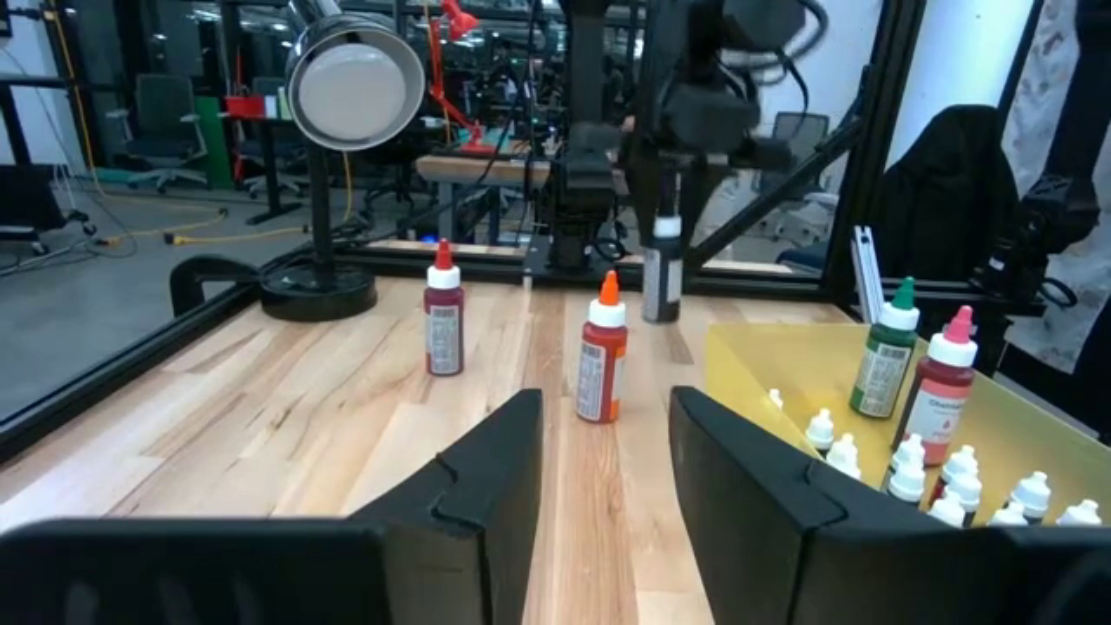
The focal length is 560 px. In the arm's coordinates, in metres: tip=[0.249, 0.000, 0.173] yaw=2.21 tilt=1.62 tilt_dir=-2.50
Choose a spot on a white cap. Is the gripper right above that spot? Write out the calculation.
White cap: at (1078, 511)
Spot straight below the gripper: below the image
Error right in the image ≈ 0.292 m
Error up in the image ≈ 0.169 m
Image right, in the arm's axes = (cos(yaw), sin(yaw)) = (cos(2.21), sin(2.21)) = (-0.597, 0.803)
Image up, in the arm's axes = (-sin(yaw), cos(yaw)) = (-0.803, -0.597)
Move = error right * image right + error up * image up = 0.292 * (-0.597, 0.803) + 0.169 * (-0.803, -0.597) = (-0.310, 0.134) m
Goal = tip + move = (0.249, 0.000) + (-0.310, 0.134) = (-0.061, 0.134) m
Length of the move = sqrt((-0.310)^2 + 0.134^2) = 0.338 m
Lined up (within 0.02 m)? 0.338 >= 0.02, so no
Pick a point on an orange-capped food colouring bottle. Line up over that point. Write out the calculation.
Orange-capped food colouring bottle: at (603, 328)
Spot straight below the gripper: below the image
Error right in the image ≈ 0.027 m
Error up in the image ≈ 0.301 m
Image right, in the arm's axes = (cos(yaw), sin(yaw)) = (cos(2.21), sin(2.21)) = (-0.597, 0.803)
Image up, in the arm's axes = (-sin(yaw), cos(yaw)) = (-0.803, -0.597)
Move = error right * image right + error up * image up = 0.027 * (-0.597, 0.803) + 0.301 * (-0.803, -0.597) = (-0.258, -0.158) m
Goal = tip + move = (0.249, 0.000) + (-0.258, -0.158) = (-0.009, -0.158) m
Length of the move = sqrt((-0.258)^2 + (-0.158)^2) = 0.303 m
Lined up already (within 0.02 m)? 0.303 >= 0.02, so no
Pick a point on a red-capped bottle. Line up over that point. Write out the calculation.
Red-capped bottle: at (445, 292)
Spot straight below the gripper: below the image
Error right in the image ≈ -0.104 m
Error up in the image ≈ 0.366 m
Image right, in the arm's axes = (cos(yaw), sin(yaw)) = (cos(2.21), sin(2.21)) = (-0.597, 0.803)
Image up, in the arm's axes = (-sin(yaw), cos(yaw)) = (-0.803, -0.597)
Move = error right * image right + error up * image up = -0.104 * (-0.597, 0.803) + 0.366 * (-0.803, -0.597) = (-0.232, -0.302) m
Goal = tip + move = (0.249, 0.000) + (-0.232, -0.302) = (0.017, -0.302) m
Length of the move = sqrt((-0.232)^2 + (-0.302)^2) = 0.381 m
Lined up already (within 0.02 m)? 0.381 >= 0.02, so no
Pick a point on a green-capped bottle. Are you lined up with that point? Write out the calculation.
Green-capped bottle: at (893, 335)
Spot straight below the gripper: below the image
Error right in the image ≈ 0.268 m
Error up in the image ≈ 0.333 m
Image right, in the arm's axes = (cos(yaw), sin(yaw)) = (cos(2.21), sin(2.21)) = (-0.597, 0.803)
Image up, in the arm's axes = (-sin(yaw), cos(yaw)) = (-0.803, -0.597)
Move = error right * image right + error up * image up = 0.268 * (-0.597, 0.803) + 0.333 * (-0.803, -0.597) = (-0.427, 0.016) m
Goal = tip + move = (0.249, 0.000) + (-0.427, 0.016) = (-0.178, 0.016) m
Length of the move = sqrt((-0.427)^2 + 0.016^2) = 0.427 m
Lined up (within 0.02 m)? 0.427 >= 0.02, so no
